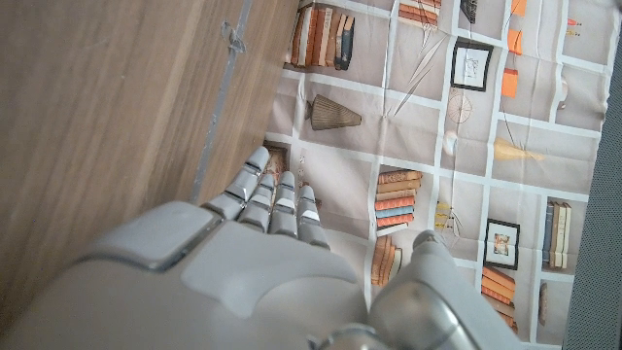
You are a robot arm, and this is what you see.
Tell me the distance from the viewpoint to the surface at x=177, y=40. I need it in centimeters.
approx. 15.3 cm

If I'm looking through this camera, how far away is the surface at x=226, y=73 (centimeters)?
approx. 24.1 cm

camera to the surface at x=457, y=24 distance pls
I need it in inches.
approx. 21.3 in

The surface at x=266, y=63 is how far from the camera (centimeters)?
approx. 38.1 cm

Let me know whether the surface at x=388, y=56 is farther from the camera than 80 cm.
no

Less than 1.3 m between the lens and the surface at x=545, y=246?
yes

